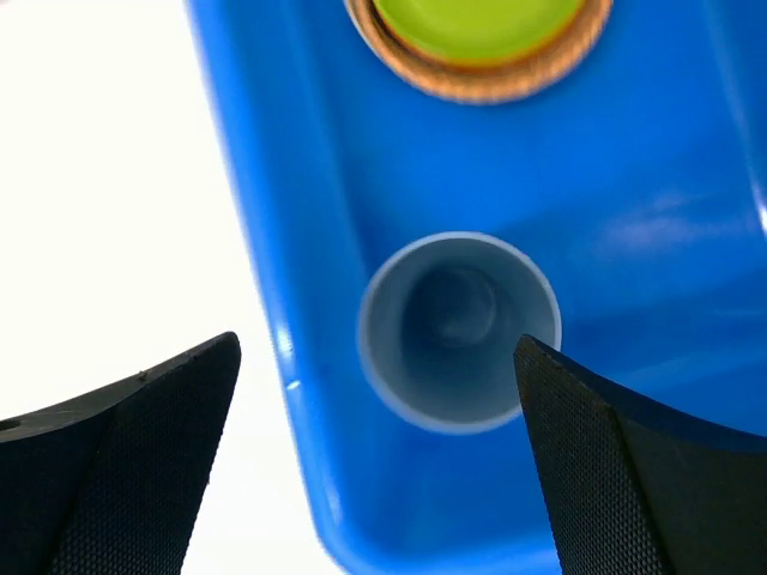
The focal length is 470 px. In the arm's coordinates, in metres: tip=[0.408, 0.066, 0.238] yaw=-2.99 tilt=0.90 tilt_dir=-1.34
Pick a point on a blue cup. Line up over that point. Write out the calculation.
Blue cup: at (458, 330)
Spot straight below the gripper: (415, 317)
Gap right in the image ≈ 0.031 m
Gap up in the image ≈ -0.010 m
Image right, in the arm's axes = (cos(yaw), sin(yaw)) = (cos(-2.99), sin(-2.99)) = (-0.989, -0.151)
Image up, in the arm's axes = (-sin(yaw), cos(yaw)) = (0.151, -0.989)
Move = gap right · image right + gap up · image up = 0.031 · (-0.989, -0.151) + (-0.010) · (0.151, -0.989) = (-0.032, 0.005) m
New position = tip + move = (0.408, 0.066) + (-0.032, 0.005) = (0.376, 0.071) m
Length of the move = √((-0.032)² + 0.005²) = 0.032 m
Lined up before moving (within 0.02 m)? 0.032 ≥ 0.02, so no
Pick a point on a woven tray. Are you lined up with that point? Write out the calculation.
Woven tray: at (479, 82)
Spot straight below the gripper: (415, 317)
Gap right in the image ≈ 0.045 m
Gap up in the image ≈ 0.163 m
Image right, in the arm's axes = (cos(yaw), sin(yaw)) = (cos(-2.99), sin(-2.99)) = (-0.989, -0.151)
Image up, in the arm's axes = (-sin(yaw), cos(yaw)) = (0.151, -0.989)
Move = gap right · image right + gap up · image up = 0.045 · (-0.989, -0.151) + 0.163 · (0.151, -0.989) = (-0.020, -0.168) m
New position = tip + move = (0.408, 0.066) + (-0.020, -0.168) = (0.388, -0.102) m
Length of the move = √((-0.020)² + (-0.168)²) = 0.169 m
Lined up (within 0.02 m)? 0.169 ≥ 0.02, so no
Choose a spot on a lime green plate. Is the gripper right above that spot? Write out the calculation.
Lime green plate: at (479, 18)
Spot straight below the gripper: (415, 317)
Gap right in the image ≈ 0.045 m
Gap up in the image ≈ 0.204 m
Image right, in the arm's axes = (cos(yaw), sin(yaw)) = (cos(-2.99), sin(-2.99)) = (-0.989, -0.151)
Image up, in the arm's axes = (-sin(yaw), cos(yaw)) = (0.151, -0.989)
Move = gap right · image right + gap up · image up = 0.045 · (-0.989, -0.151) + 0.204 · (0.151, -0.989) = (-0.014, -0.209) m
New position = tip + move = (0.408, 0.066) + (-0.014, -0.209) = (0.394, -0.143) m
Length of the move = √((-0.014)² + (-0.209)²) = 0.209 m
Lined up (within 0.02 m)? 0.209 ≥ 0.02, so no
